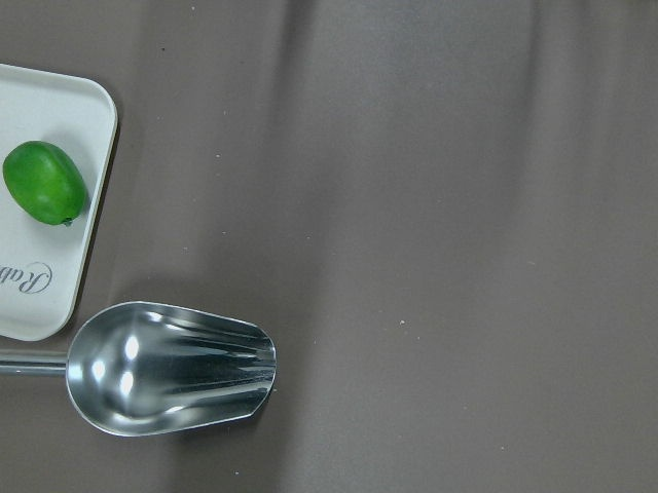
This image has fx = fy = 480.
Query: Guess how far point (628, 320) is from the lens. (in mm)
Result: 361 millimeters
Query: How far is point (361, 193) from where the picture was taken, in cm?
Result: 38.2 centimeters
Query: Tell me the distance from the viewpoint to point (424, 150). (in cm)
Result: 38.0 centimeters
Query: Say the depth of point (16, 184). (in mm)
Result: 357 millimeters
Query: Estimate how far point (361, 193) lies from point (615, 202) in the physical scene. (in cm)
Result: 19.6 centimeters
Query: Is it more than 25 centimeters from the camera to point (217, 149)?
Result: yep
